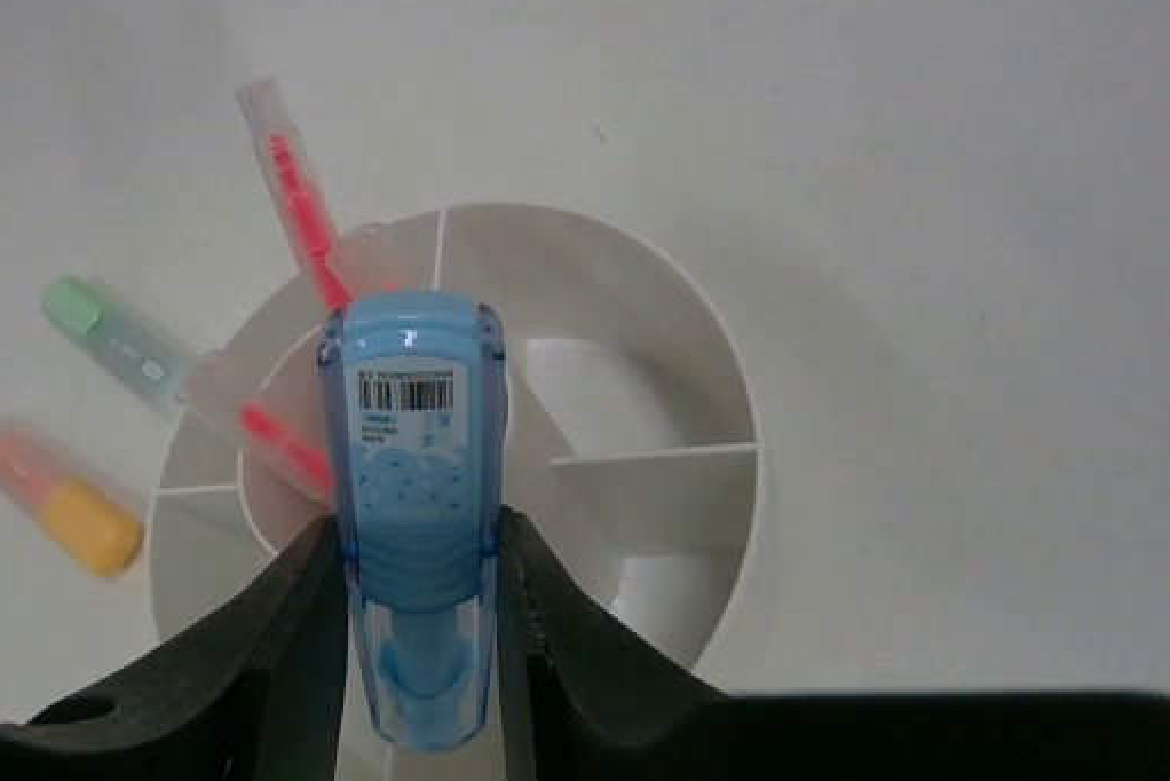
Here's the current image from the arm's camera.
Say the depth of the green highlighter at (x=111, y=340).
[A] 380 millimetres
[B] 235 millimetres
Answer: [A] 380 millimetres
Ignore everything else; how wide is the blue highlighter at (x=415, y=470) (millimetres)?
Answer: 24 millimetres
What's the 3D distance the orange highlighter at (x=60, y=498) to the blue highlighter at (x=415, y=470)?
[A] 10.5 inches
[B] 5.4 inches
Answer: [A] 10.5 inches
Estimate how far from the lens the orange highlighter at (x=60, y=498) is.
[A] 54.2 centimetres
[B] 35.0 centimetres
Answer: [B] 35.0 centimetres
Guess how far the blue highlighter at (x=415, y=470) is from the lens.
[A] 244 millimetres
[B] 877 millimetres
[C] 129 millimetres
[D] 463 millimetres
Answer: [C] 129 millimetres
